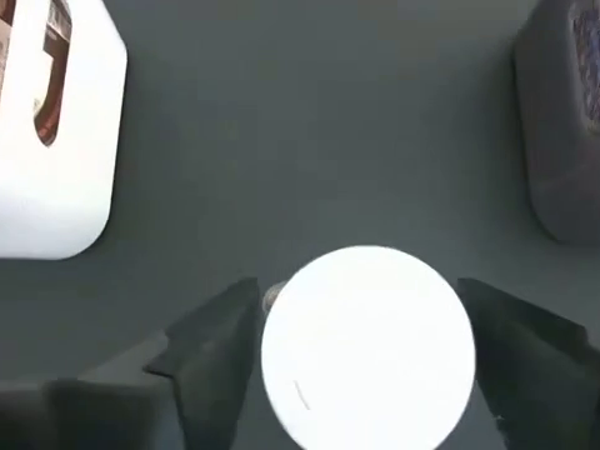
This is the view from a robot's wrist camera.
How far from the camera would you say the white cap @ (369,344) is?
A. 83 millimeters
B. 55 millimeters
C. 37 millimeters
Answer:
A. 83 millimeters
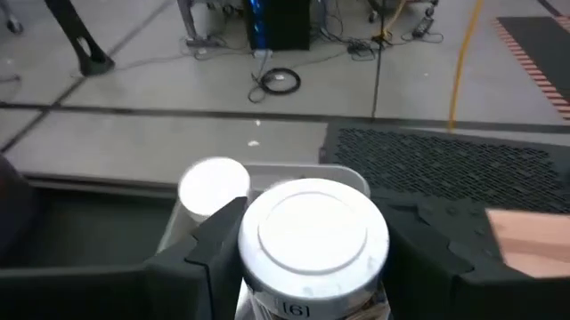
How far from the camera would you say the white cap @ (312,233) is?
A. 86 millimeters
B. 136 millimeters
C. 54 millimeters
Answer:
A. 86 millimeters
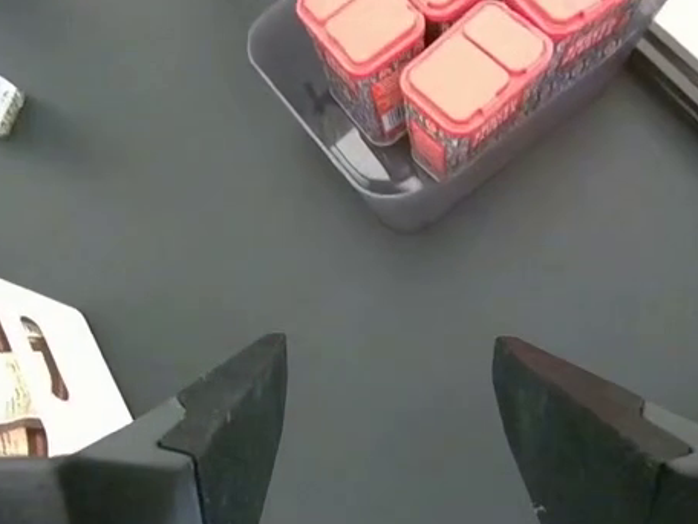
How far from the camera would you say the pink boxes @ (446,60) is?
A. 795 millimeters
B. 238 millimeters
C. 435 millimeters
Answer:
B. 238 millimeters
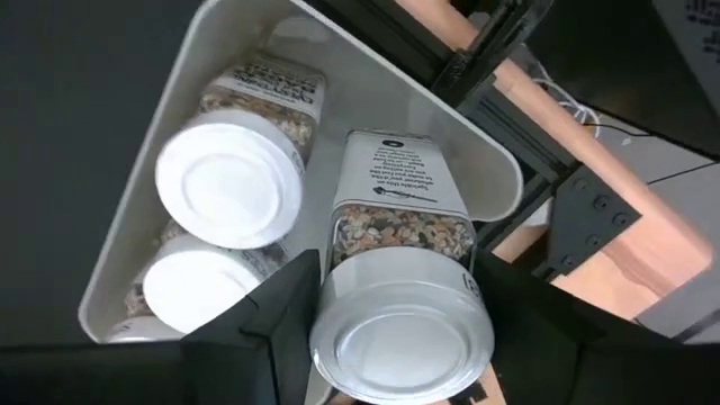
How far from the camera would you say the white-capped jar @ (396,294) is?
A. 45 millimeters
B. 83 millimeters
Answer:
B. 83 millimeters
